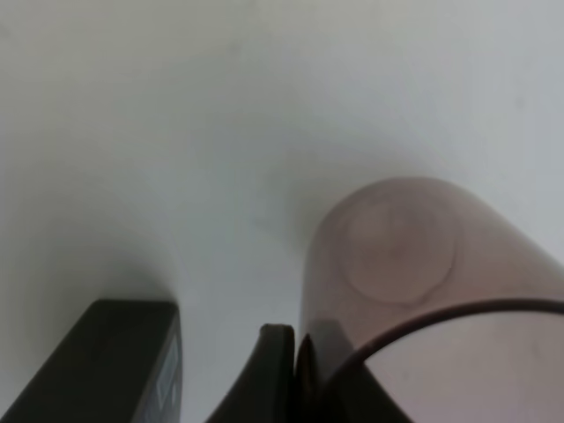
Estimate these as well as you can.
Relative to the camera, the dark green pump bottle located at (107, 371) sits at a depth of 7 inches.
The range from the camera to the surface at (90, 410) is 6 inches.
The distance separating the surface at (419, 66) and the dark green pump bottle located at (107, 371) is roughly 5 inches.
Between the surface at (187, 294) and the surface at (419, 66), the one closer to the camera is the surface at (419, 66).
The picture puts the surface at (137, 124) at a depth of 7 inches.
As far as I can tell, the surface at (19, 238) is 8 inches from the camera.
